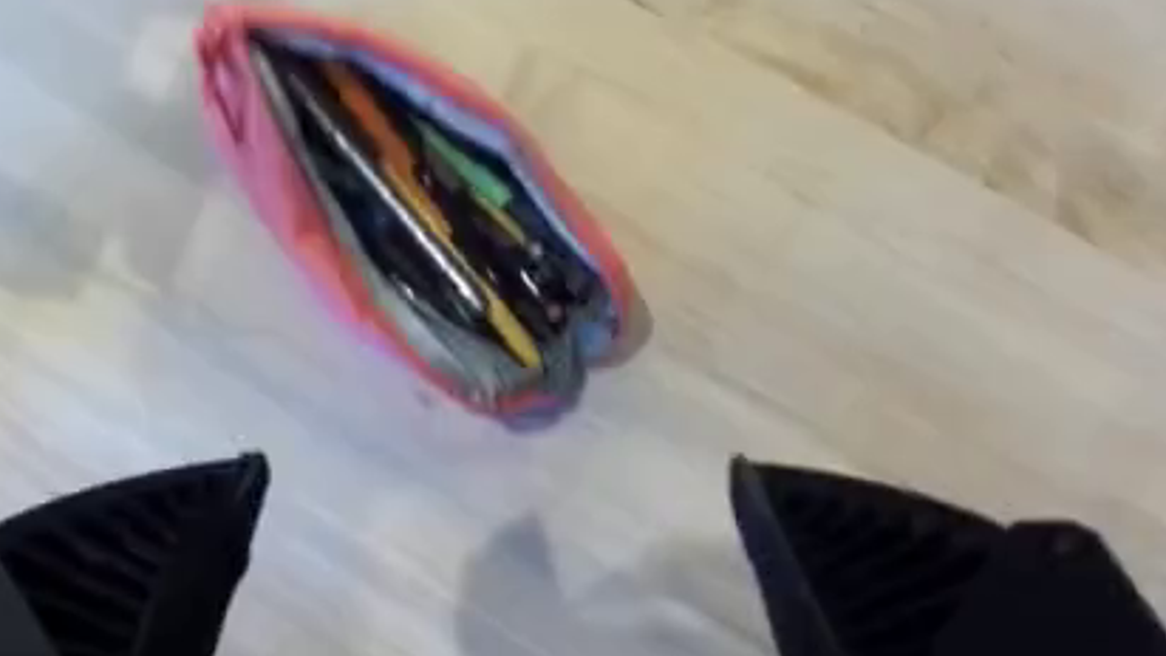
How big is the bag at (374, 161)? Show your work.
Physical span ≈ 21.2 cm
Edges: (231, 6), (582, 386)
Span in the image = √((582 - 231)² + (386 - 6)²) = 517 px
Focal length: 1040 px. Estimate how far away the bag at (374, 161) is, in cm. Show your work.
Depth = focal length · physical span / span in the image = 1040 · 21.2 / 517 = 42.6 cm
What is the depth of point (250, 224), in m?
0.50
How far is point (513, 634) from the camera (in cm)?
46.1
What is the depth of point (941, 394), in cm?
44.9
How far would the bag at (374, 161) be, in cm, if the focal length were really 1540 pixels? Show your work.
Depth = focal length · physical span / span in the image = 1540 · 21.2 / 517 = 63.1 cm
